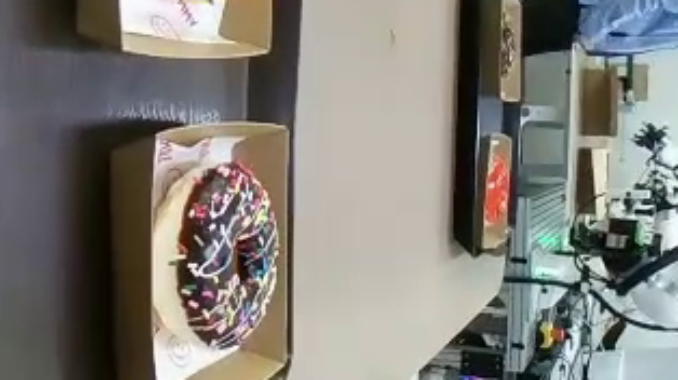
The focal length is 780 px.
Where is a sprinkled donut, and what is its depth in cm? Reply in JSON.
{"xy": [223, 253], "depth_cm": 37.3}
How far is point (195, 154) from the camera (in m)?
0.378
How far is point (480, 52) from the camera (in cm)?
98.8
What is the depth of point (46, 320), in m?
0.302
